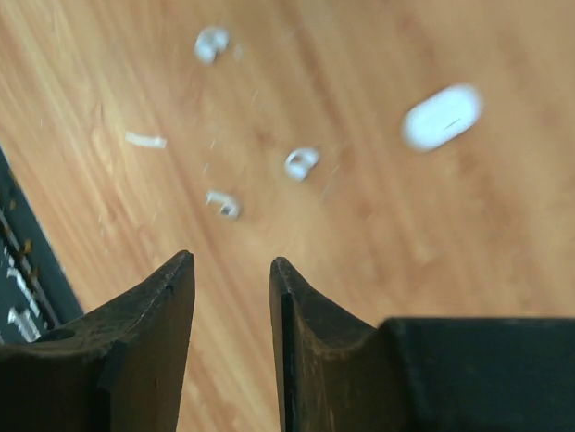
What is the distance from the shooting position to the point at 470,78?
37.2 centimetres

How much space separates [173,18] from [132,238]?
0.188m

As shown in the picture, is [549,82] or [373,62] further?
[549,82]

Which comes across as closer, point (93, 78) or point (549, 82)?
point (93, 78)

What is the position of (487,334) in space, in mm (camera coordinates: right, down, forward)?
(17, 10, 36)

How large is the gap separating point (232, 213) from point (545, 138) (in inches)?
11.73

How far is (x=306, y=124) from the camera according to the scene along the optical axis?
34.8 cm

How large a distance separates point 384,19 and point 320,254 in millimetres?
213

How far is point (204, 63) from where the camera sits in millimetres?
328

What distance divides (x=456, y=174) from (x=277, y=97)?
0.584 ft

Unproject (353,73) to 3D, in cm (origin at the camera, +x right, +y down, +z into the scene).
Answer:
(5.6, -12.4, 35.2)

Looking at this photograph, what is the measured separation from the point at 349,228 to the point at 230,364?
16.2cm

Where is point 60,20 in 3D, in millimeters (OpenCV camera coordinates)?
(-185, -159, 304)

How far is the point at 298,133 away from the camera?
34.7 cm

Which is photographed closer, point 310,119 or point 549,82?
point 310,119

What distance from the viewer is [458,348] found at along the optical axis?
1.36 inches

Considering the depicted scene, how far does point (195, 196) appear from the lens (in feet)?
1.100

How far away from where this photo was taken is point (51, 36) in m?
0.303

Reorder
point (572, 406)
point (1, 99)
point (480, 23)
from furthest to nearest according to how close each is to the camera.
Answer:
point (480, 23), point (1, 99), point (572, 406)

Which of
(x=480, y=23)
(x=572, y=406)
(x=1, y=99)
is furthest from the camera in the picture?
(x=480, y=23)

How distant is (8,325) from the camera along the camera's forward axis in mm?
314

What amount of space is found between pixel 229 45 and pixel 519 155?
11.12 inches

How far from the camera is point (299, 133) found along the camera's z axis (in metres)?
0.347
